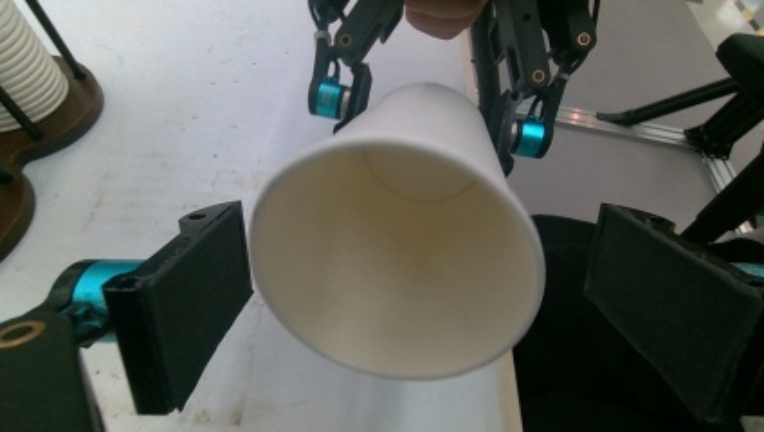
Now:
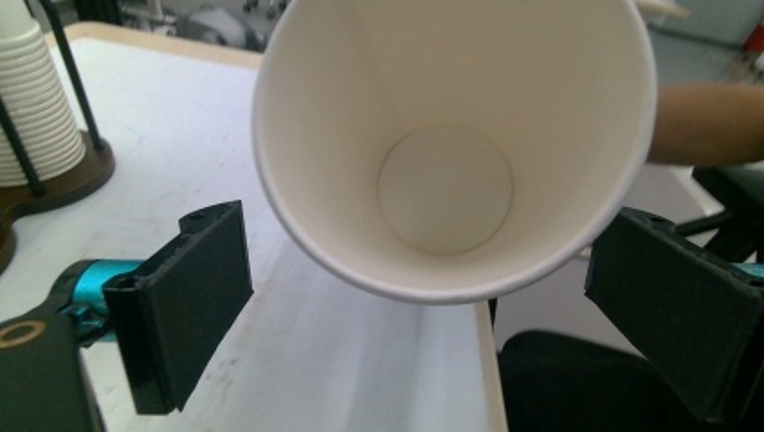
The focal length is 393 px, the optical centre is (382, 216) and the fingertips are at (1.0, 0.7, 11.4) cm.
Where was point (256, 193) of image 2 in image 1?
[255, 113]
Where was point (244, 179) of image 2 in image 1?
[239, 96]
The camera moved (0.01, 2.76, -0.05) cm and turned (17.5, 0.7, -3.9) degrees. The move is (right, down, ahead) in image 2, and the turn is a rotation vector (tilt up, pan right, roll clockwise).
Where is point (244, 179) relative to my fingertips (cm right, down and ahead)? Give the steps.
Match in image 1: (239, 96)
Lens distortion: small
With the camera's turn undone = (239, 96) rotated by (-17.5, -0.7, 3.9) degrees = (245, 210)
Disparity in y = 210 - 179 = 31 px
Pixels from centre = 210 - 216 = -6 px
Depth = (focal length * move down - pixels from centre * move ahead) / disparity = (393 * 2.76 - (-6) * (-0.05)) / 31 = (1084.68 - 0.3) / 31 = 1084.38 / 31 = 35.0 cm
Right of the camera = (x - centre x) * depth / focal length = (244 - 382) * 35.0 / 393 = -12.3 cm
Down from the camera = (y - centre y) * depth / focal length = (179 - 216) * 35.0 / 393 = -3.3 cm
From the fingertips = (right, down, depth) - fingertips = (-12.3, -3.3, 35.0) - (1.0, 0.7, 11.4) = (-13.3, -4.0, 23.6) cm
Between the fingers? no
